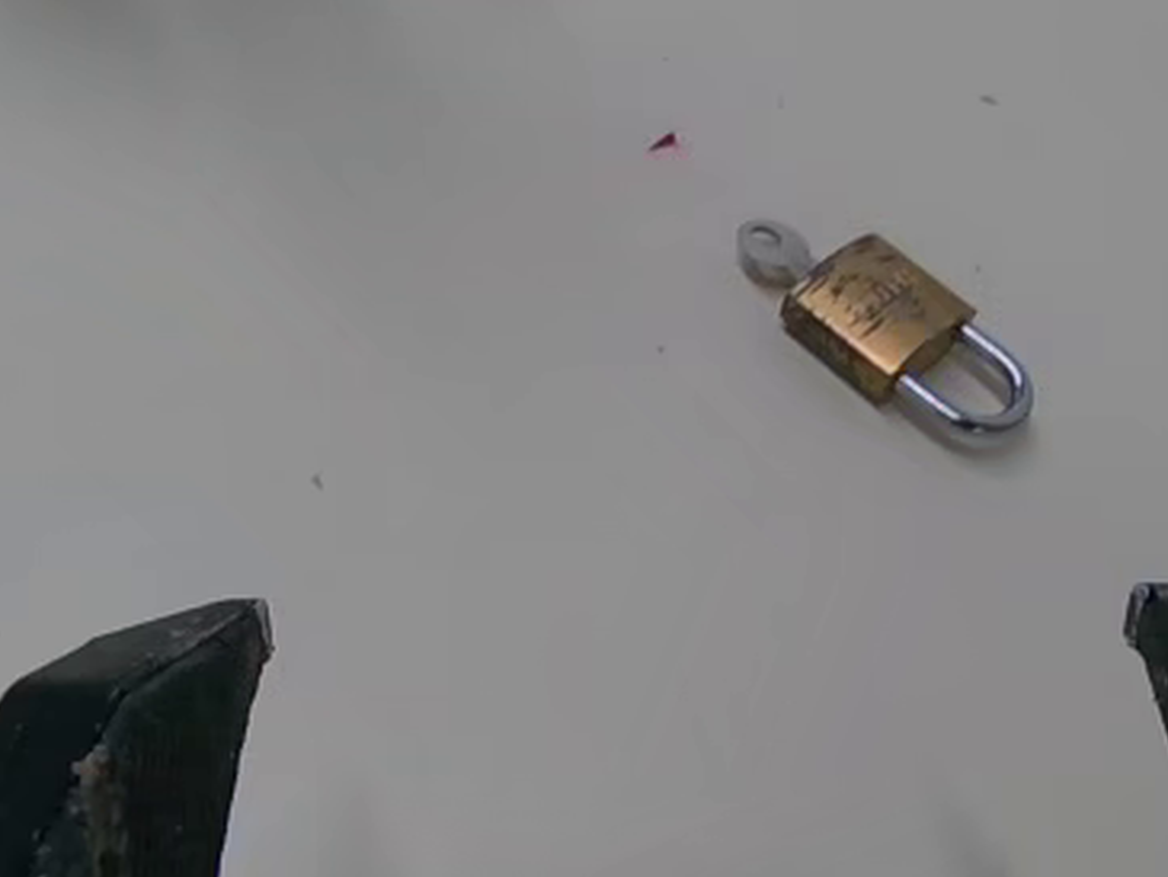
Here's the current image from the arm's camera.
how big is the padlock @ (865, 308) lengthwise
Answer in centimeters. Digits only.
5.7
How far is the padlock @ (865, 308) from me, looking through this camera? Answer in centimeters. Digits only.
20.5
